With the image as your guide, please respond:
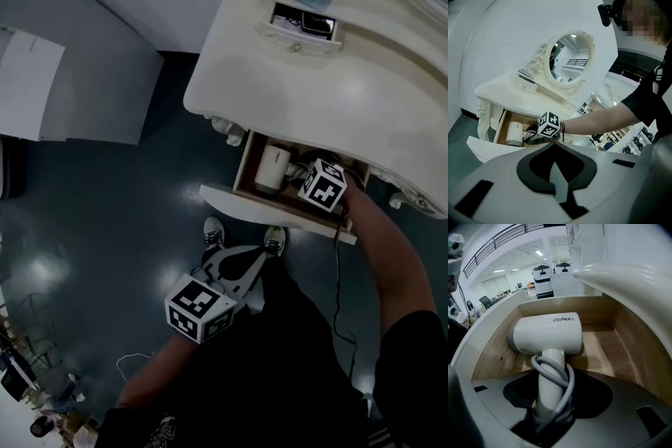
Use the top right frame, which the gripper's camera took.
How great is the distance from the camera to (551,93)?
0.646 metres

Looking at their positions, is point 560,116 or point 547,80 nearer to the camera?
point 560,116

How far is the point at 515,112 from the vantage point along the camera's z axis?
0.258 meters

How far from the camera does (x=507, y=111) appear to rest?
0.324 m

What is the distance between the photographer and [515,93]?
31.7 centimetres

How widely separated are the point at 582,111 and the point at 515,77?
522.3cm

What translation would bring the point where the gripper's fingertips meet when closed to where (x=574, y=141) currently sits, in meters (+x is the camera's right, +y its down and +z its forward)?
(0.198, 0.323, 0.700)

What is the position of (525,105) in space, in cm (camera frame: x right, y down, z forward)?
(-17.2, -3.0, 30.4)

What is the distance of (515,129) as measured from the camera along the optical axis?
248 millimetres

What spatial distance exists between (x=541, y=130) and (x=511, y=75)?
1.987ft

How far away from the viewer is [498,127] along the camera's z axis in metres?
0.185

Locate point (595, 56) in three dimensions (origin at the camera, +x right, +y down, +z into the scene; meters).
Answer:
(0.448, -0.661, 0.624)

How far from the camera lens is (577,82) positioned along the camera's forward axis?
765 millimetres

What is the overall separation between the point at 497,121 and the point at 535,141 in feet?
0.825

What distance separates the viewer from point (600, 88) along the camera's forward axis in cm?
395.8

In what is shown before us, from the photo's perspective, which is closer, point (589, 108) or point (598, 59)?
point (598, 59)

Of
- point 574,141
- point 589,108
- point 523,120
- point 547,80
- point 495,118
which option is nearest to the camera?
point 495,118

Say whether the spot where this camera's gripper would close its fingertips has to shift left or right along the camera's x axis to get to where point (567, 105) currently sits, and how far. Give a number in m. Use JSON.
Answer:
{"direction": "right", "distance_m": 0.097}

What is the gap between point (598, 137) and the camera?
8.502 feet

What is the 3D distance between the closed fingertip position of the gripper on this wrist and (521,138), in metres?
0.212

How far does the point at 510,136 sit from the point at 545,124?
0.522ft

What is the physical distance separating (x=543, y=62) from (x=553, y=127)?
0.585 metres

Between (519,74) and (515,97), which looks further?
(519,74)

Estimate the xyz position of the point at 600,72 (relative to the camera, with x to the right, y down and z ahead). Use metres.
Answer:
(0.591, -0.563, 0.806)

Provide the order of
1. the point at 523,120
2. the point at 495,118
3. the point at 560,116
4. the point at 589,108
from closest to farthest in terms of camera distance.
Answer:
the point at 495,118, the point at 523,120, the point at 560,116, the point at 589,108

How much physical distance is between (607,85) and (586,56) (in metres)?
2.672

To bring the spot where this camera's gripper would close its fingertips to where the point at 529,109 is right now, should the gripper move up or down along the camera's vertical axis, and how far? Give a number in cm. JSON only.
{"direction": "up", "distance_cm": 6.5}
